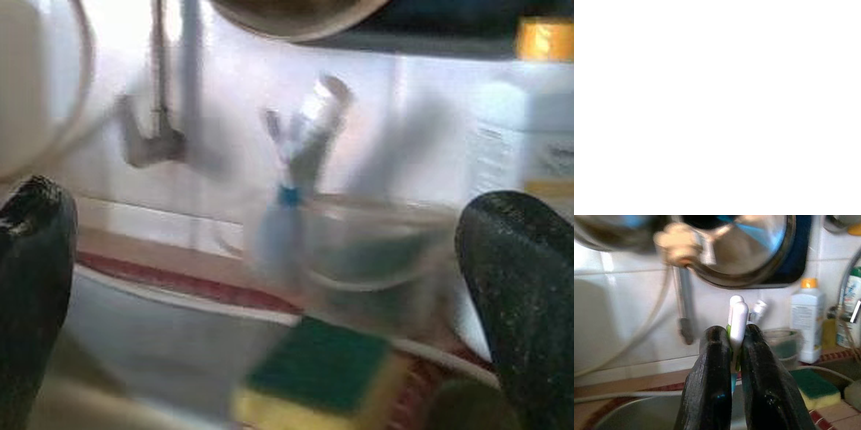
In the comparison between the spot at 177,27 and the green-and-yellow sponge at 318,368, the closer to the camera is the green-and-yellow sponge at 318,368.
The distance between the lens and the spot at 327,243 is 43.3 cm.
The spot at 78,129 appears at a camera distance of 63.4 cm.
